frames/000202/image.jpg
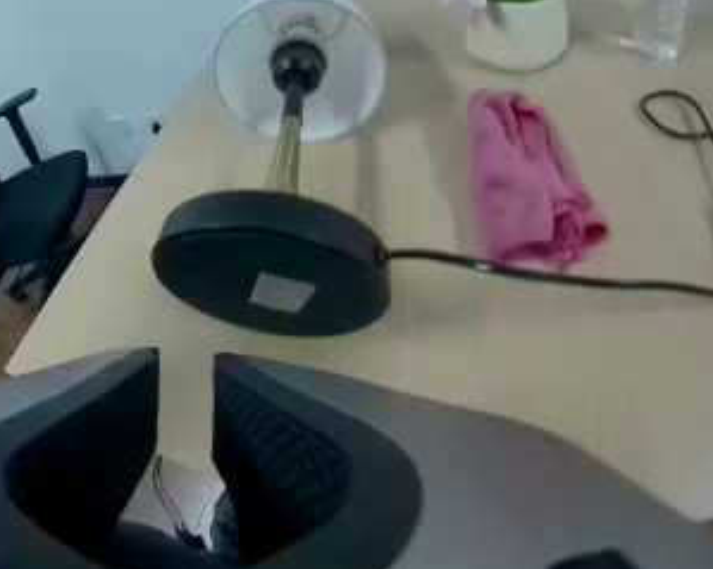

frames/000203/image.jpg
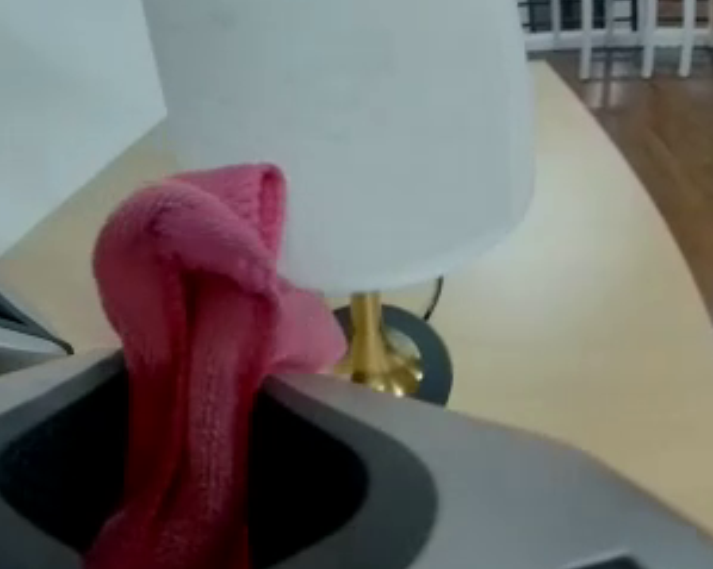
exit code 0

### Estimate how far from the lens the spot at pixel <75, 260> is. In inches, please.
approximately 17.9 inches

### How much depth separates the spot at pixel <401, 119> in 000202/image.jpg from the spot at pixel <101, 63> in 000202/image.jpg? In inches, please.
approximately 19.5 inches

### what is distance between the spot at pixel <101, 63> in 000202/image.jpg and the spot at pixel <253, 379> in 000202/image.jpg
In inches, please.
approximately 54.1 inches

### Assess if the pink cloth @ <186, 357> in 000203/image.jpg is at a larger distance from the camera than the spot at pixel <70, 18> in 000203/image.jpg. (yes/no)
no

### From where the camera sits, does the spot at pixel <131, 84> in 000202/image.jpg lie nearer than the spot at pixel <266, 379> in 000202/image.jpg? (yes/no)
no

